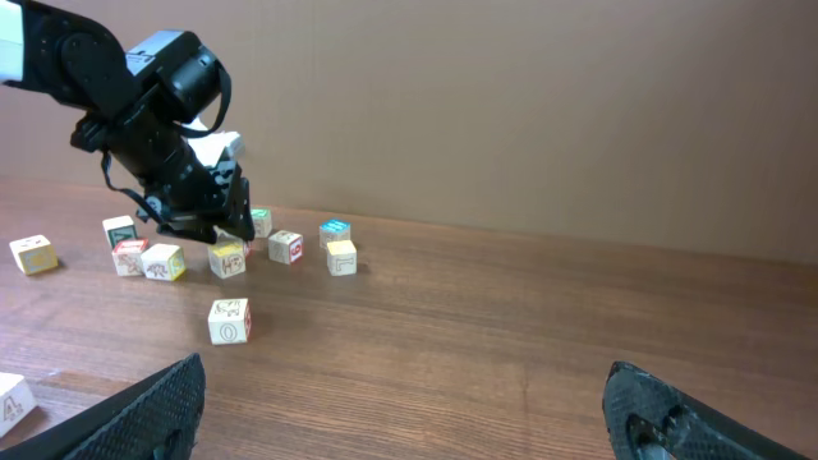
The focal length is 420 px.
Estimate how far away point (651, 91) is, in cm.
52.3
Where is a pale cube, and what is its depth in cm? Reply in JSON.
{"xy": [341, 253], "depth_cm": 48.0}
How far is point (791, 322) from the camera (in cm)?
44.9
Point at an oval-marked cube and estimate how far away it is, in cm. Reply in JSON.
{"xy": [32, 249], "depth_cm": 45.0}
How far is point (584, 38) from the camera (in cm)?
51.0
